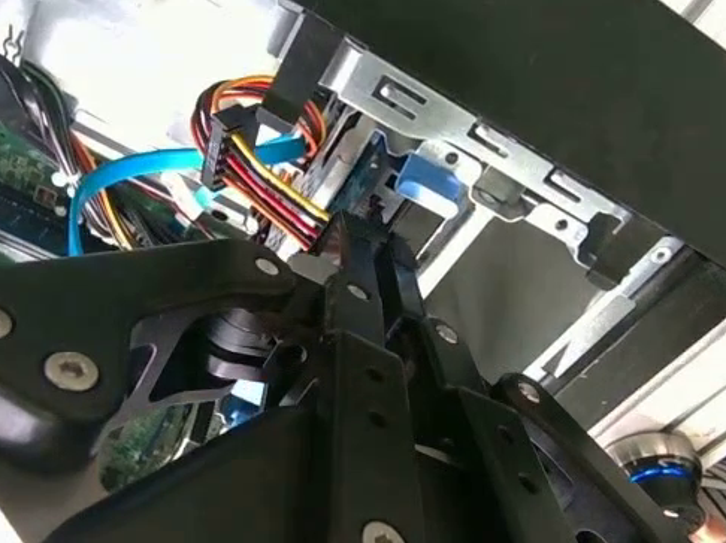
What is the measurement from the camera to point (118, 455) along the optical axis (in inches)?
16.60

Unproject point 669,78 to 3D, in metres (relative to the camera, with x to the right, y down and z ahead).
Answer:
(0.062, -0.039, 0.125)

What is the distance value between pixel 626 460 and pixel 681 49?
0.376 m

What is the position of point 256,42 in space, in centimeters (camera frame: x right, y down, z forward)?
(-2.3, -4.8, 12.5)

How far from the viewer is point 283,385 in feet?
0.345

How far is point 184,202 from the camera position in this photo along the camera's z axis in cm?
25.7

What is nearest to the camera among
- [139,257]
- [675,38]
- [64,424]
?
[64,424]

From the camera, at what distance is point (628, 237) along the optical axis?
15.2 cm

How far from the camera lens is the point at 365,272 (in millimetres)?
131

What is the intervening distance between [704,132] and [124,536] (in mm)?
134

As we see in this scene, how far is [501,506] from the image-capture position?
0.079 metres

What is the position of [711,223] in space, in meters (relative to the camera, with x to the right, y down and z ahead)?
(0.081, -0.011, 0.143)

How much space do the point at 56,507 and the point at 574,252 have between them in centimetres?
14.3

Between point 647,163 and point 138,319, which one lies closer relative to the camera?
point 138,319

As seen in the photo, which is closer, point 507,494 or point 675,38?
point 507,494

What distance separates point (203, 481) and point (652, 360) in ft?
0.454

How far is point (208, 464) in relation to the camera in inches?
2.73

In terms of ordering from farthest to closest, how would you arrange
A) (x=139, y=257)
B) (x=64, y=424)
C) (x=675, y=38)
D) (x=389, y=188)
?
(x=389, y=188), (x=675, y=38), (x=139, y=257), (x=64, y=424)

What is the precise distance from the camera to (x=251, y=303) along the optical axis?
103 mm

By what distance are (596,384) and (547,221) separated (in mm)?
49

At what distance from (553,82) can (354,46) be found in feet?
0.136

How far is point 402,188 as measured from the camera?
0.151m

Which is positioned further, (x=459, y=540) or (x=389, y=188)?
(x=389, y=188)
